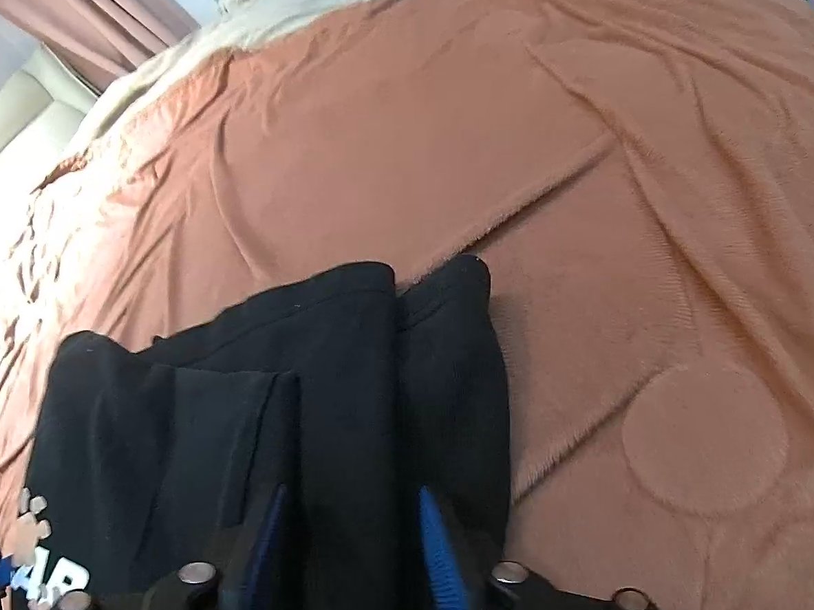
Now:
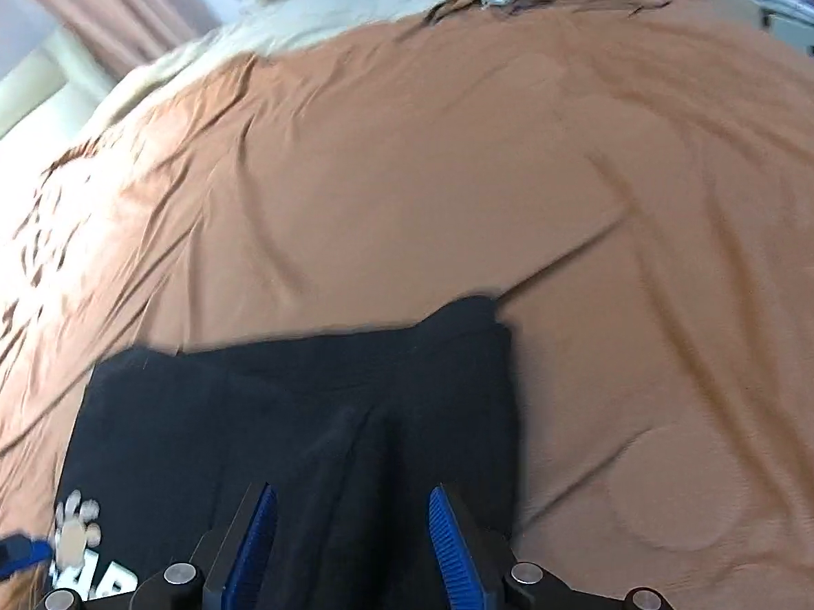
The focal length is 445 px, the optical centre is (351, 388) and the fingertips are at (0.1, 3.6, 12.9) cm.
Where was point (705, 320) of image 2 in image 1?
[715, 241]
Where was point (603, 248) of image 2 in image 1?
[592, 178]
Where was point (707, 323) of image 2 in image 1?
[718, 244]
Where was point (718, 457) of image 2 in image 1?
[749, 396]
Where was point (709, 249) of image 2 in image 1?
[709, 169]
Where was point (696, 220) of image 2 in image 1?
[692, 141]
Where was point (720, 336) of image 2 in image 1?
[735, 257]
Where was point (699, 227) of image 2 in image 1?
[696, 148]
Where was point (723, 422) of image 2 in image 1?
[750, 354]
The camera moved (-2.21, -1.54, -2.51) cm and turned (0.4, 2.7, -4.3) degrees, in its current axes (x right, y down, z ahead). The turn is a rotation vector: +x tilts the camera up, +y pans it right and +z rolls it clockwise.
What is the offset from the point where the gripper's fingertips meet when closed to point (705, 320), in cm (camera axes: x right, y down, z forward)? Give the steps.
In image 1: (715, 241)
Lens distortion: too large to triangulate
Estimated depth ≈ 16.2 cm
Right of the camera ≈ 17.2 cm
Down from the camera ≈ -3.3 cm
Offset = (right, down, depth) − fingertips = (17.2, -3.3, 16.2) − (0.1, 3.6, 12.9) = (17.1, -6.9, 3.3) cm
Between the fingers? no
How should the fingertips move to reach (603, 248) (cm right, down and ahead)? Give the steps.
In image 1: (592, 178)
Lens distortion: too large to triangulate
Estimated depth ≈ 20.7 cm
Right of the camera ≈ 13.9 cm
Down from the camera ≈ -7.7 cm
Offset = (right, down, depth) − fingertips = (13.9, -7.7, 20.7) − (0.1, 3.6, 12.9) = (13.8, -11.3, 7.8) cm
Between the fingers? no
